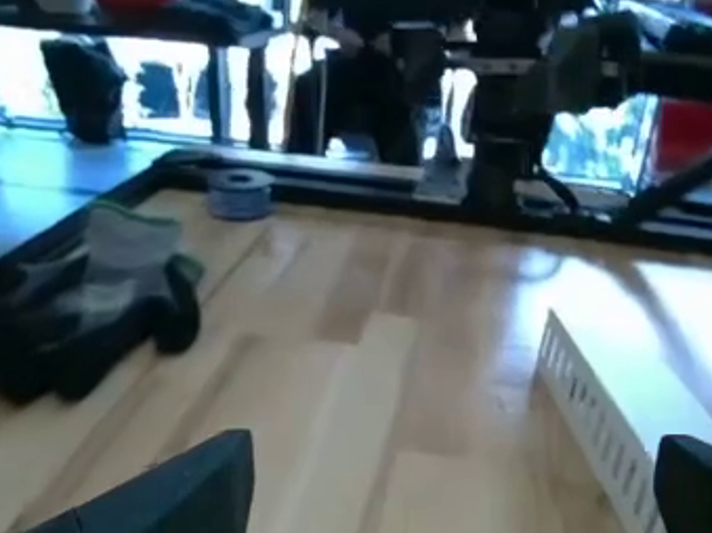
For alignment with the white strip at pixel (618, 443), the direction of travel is right.
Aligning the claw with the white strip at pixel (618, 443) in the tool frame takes 108 mm right and 118 mm down.
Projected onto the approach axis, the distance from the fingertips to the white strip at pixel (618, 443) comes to 231 mm.
